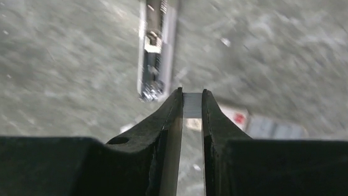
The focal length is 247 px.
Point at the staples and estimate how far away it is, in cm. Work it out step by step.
Position in the image: (192, 106)
Opposite edges: (192, 92), (192, 118)
Apparent size = 118 - 92 = 26 px
Actual size ≈ 1.7 cm
Distance from the camera = focal length × actual size / apparent size = 247 × 1.7 / 26 = 16.1 cm
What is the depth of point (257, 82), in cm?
24.2
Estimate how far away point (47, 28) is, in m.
0.229
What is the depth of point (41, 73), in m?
0.242
